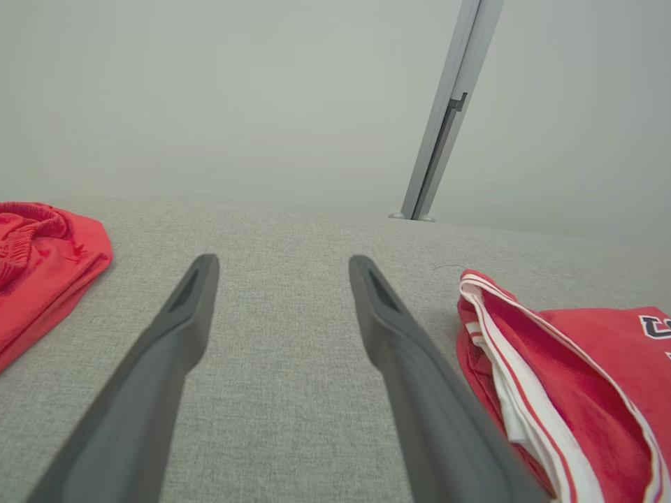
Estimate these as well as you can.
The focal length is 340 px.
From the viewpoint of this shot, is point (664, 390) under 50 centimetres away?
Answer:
Yes.
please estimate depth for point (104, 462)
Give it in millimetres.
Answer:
I'd say 50 millimetres.
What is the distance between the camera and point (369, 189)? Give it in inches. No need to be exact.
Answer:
It's 30 inches away.
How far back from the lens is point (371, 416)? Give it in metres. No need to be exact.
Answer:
Roughly 0.21 metres.
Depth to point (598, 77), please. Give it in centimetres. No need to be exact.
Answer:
Somewhere near 67 centimetres.
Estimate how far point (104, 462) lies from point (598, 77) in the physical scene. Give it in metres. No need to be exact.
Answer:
~0.89 metres
